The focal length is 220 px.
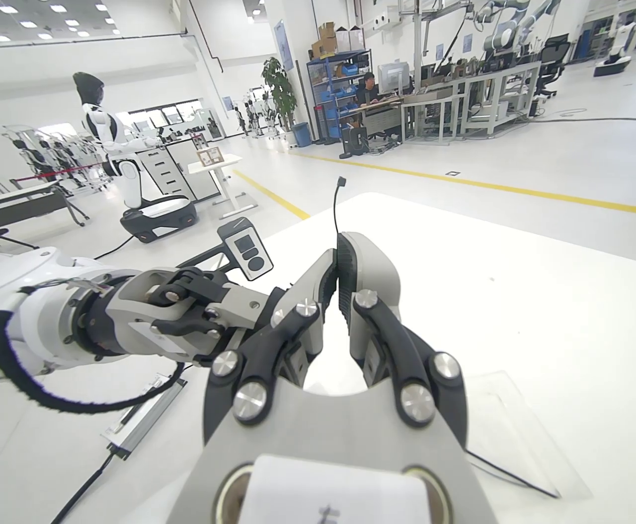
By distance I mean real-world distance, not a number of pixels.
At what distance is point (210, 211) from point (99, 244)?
1.32 meters

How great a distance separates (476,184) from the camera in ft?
7.21

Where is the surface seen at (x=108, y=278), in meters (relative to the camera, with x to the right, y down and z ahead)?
(-0.188, 0.027, 0.182)

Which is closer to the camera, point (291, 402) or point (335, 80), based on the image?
point (291, 402)

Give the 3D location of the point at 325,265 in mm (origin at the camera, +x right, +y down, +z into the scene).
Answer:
(-6, 10, 109)

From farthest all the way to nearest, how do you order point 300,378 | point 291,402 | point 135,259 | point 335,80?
point 335,80, point 135,259, point 300,378, point 291,402

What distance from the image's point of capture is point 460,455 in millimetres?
49

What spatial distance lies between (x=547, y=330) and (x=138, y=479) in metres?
1.33

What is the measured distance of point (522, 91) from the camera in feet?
11.70

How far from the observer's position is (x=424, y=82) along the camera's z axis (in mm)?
3903

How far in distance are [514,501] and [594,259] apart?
390 mm

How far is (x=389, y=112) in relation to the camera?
4.01 meters

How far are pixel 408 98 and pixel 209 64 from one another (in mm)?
5183

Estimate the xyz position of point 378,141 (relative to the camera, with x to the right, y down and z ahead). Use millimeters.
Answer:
(805, -1999, 4260)

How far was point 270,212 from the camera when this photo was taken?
266.2 centimetres

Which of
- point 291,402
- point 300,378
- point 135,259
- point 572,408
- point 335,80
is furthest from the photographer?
point 335,80

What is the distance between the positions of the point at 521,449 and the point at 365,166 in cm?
349.1

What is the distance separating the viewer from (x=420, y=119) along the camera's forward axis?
13.223 ft

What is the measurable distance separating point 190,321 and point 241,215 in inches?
112.64

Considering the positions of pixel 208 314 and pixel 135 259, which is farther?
pixel 135 259

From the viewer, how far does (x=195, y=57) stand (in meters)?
5.64

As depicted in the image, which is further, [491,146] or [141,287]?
[491,146]

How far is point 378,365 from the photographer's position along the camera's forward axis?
0.08 metres
